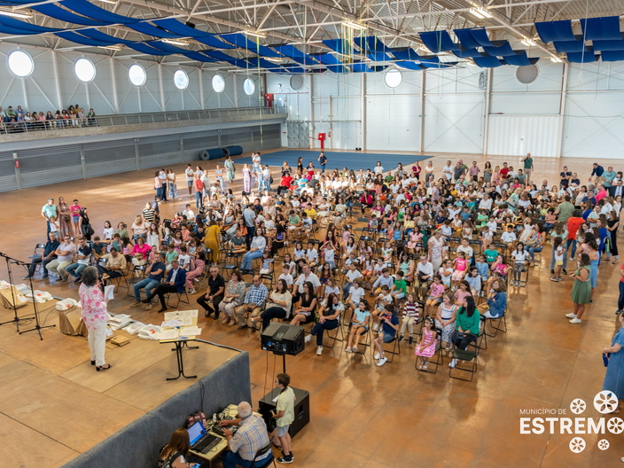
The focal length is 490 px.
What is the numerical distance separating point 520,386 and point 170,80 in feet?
107

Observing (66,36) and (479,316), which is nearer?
(479,316)

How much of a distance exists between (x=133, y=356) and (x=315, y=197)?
37.0ft

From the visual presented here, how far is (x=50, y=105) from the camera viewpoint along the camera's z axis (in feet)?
87.7

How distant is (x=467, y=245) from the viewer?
1107 centimetres

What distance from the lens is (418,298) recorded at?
1044 cm

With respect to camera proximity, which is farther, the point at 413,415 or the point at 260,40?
the point at 260,40

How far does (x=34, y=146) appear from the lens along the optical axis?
24445 mm

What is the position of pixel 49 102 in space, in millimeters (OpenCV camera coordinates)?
(-14446, -7233, 26673)

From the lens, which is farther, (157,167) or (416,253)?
(157,167)

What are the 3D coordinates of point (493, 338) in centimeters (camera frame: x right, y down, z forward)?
(328, 189, 891)

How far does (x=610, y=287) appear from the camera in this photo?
11.2 meters

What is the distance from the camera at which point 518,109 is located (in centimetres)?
3176

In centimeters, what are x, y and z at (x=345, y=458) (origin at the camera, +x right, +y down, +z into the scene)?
(41, 275, 599)

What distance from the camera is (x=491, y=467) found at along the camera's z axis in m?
5.78

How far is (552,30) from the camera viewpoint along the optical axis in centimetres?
1649

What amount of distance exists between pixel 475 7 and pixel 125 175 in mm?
22305

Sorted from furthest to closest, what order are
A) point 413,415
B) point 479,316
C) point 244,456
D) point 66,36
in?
point 66,36 > point 479,316 > point 413,415 > point 244,456

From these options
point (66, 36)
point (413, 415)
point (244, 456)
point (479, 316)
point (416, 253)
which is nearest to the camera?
point (244, 456)

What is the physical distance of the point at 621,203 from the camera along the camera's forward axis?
15.7 meters

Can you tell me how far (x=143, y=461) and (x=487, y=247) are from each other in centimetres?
896

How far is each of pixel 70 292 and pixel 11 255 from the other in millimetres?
3868

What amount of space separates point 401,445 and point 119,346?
174 inches
